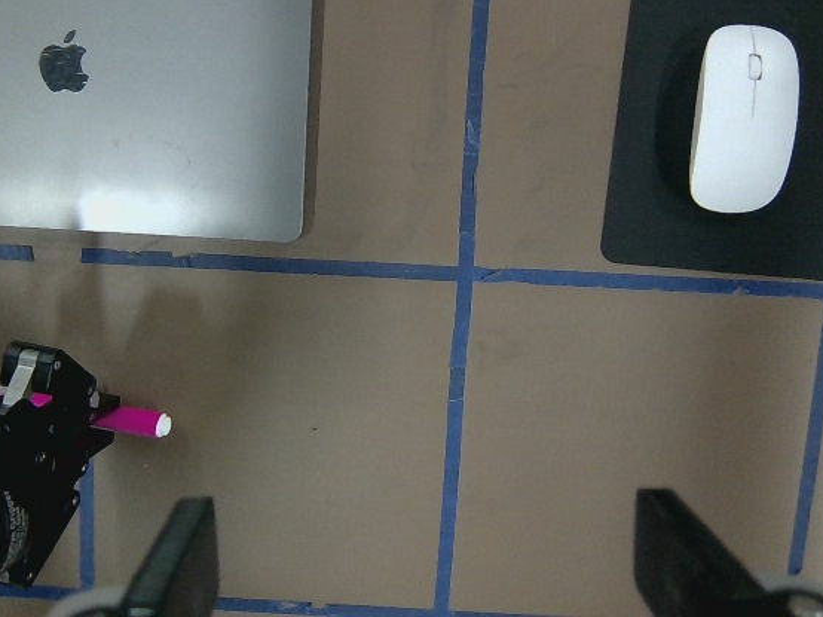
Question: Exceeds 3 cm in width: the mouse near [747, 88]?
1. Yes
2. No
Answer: 1

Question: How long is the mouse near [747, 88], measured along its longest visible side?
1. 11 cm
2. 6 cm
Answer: 1

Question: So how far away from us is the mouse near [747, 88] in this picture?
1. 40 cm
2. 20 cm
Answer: 1

